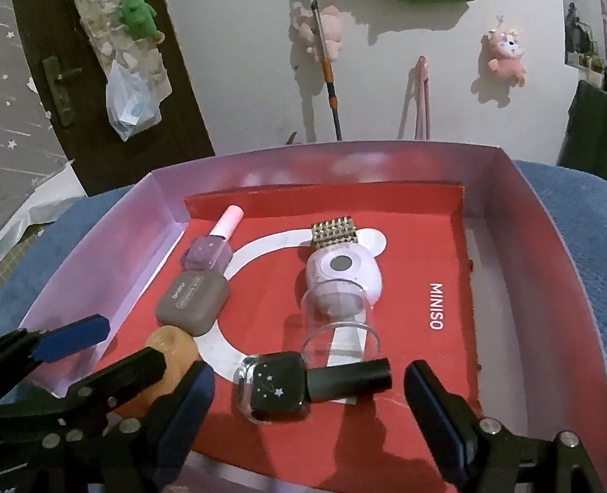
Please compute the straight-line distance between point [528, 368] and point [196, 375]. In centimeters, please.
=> roughly 16.2 centimeters
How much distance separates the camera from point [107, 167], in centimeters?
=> roughly 87.1 centimeters
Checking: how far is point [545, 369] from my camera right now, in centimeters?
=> roughly 10.3 centimeters
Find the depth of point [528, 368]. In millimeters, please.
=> roughly 121 millimeters
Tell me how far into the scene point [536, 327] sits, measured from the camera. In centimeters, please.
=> roughly 12.2 centimeters
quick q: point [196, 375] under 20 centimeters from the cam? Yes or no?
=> yes
